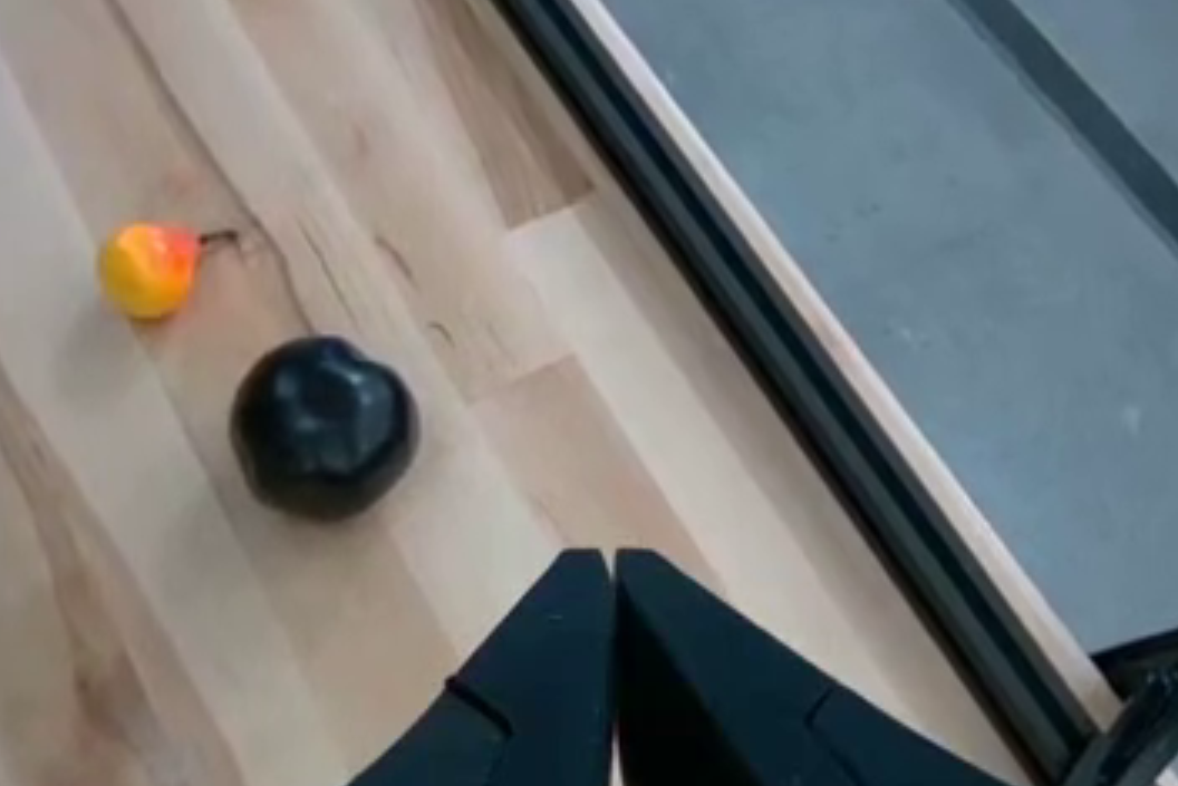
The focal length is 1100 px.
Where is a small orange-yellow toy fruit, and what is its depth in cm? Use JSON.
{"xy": [152, 255], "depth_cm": 35.8}
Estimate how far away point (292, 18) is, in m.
0.436
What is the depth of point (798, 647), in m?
0.354
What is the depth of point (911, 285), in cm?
145.5
